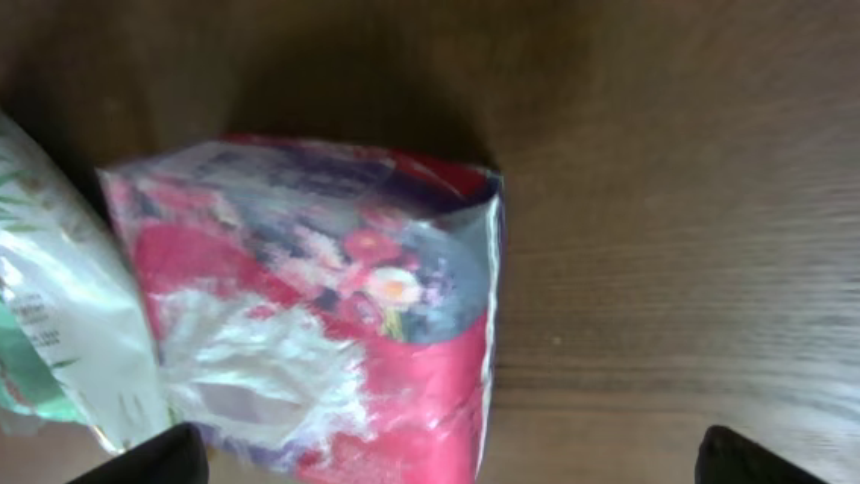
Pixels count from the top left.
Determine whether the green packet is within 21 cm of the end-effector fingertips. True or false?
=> False
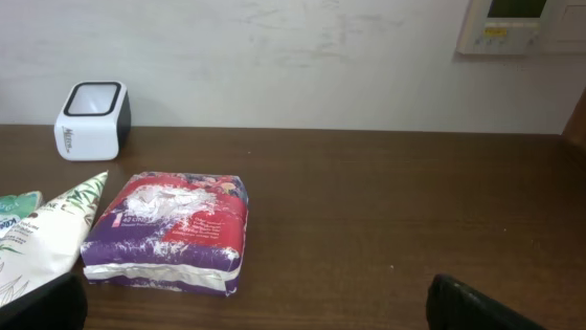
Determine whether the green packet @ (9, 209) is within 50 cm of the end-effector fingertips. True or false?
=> True
